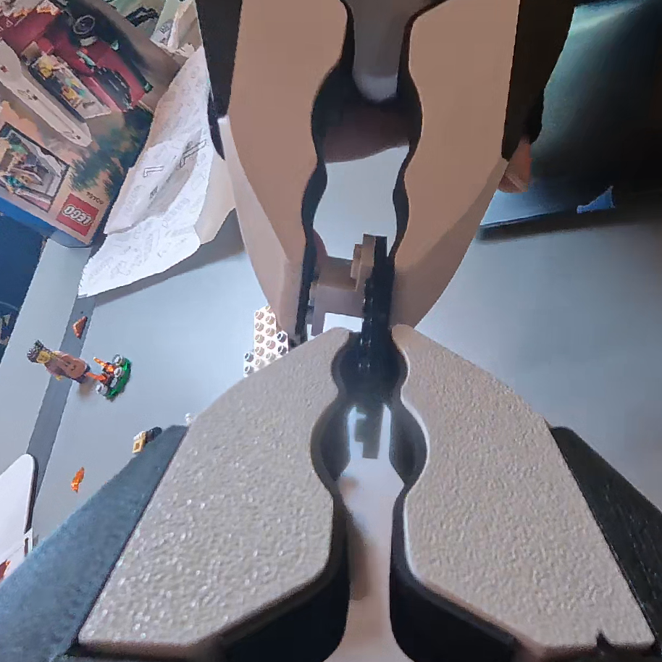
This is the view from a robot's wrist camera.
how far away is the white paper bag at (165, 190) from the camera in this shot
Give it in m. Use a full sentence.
Looking through the camera, the white paper bag at (165, 190) is about 0.522m away.

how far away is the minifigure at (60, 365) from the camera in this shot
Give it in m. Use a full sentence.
Looking through the camera, the minifigure at (60, 365) is about 0.462m away.

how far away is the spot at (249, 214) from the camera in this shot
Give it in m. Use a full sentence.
Looking through the camera, the spot at (249, 214) is about 0.154m away.

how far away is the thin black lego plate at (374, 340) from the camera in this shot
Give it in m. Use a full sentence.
Looking through the camera, the thin black lego plate at (374, 340) is about 0.135m away.

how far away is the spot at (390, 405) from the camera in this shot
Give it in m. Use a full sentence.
Looking through the camera, the spot at (390, 405) is about 0.131m away.

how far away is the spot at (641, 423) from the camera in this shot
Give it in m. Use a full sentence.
Looking through the camera, the spot at (641, 423) is about 0.175m away.

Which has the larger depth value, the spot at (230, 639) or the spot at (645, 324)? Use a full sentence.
Comparing how far the spot at (230, 639) and the spot at (645, 324) are from the camera, the farther is the spot at (645, 324).

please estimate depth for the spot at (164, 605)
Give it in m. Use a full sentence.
The spot at (164, 605) has a depth from the camera of 0.067m.

